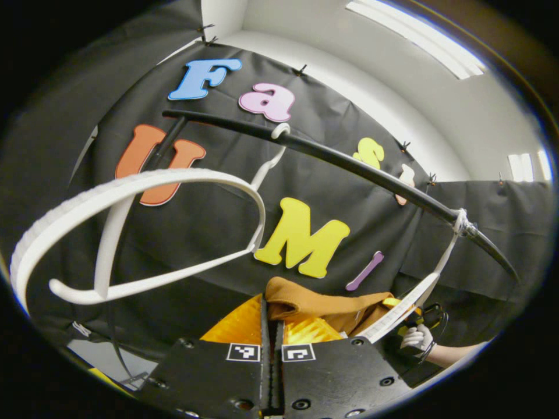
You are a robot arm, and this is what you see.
I need to know: is the brown garment @ (319, 308) nearer the camera than the black clothes rail @ (343, 160) is?

yes

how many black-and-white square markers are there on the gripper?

two of them

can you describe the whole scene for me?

a black bar runs across the view with white plastic-looking pieces hanging from it, and some brown fabric sits by the gripper at the bottom. behind it is a black sheet decorated with bright letters, with a pale wall and ceiling lights above. a gloved hand is reaching in at the lower right.

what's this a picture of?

a wide, fisheye view past a gripper of a black rail with white hanger-like pieces on it, in front of a black backdrop with colourful letters.

